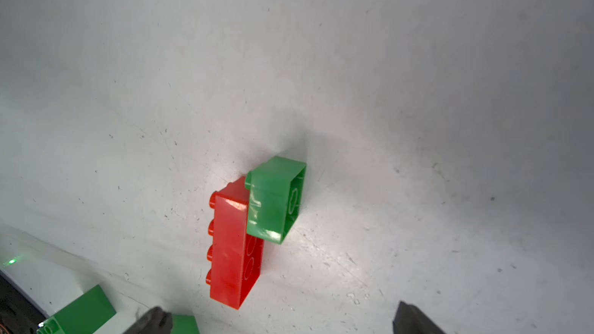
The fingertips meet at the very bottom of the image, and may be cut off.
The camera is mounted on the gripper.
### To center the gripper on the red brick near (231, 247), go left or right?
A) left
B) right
A

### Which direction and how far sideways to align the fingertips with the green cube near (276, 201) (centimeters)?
0.4 cm to the left.

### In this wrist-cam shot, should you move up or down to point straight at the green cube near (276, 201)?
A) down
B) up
B

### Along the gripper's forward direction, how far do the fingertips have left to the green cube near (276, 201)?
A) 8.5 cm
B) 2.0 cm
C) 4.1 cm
C

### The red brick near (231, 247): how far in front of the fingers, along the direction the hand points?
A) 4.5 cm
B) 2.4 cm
A

